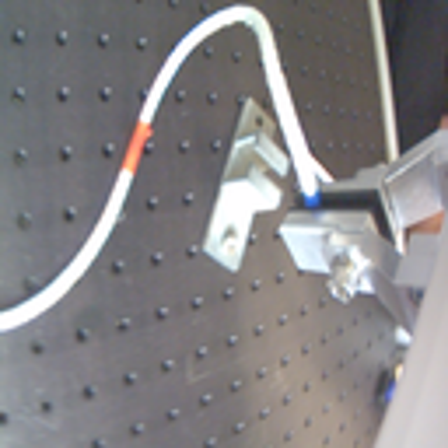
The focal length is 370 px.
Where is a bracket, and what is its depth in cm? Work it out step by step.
Pixel: (246, 176)
Endpoints: (221, 179), (281, 197)
Apparent span = √((281 - 221)² + (197 - 179)²) = 63 px
True span ≈ 4.0 cm
Depth = focal length × true span / apparent span = 370 × 4.0 / 63 = 23.5 cm
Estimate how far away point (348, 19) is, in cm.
34.7
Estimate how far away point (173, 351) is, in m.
0.22
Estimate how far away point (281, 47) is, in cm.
28.4
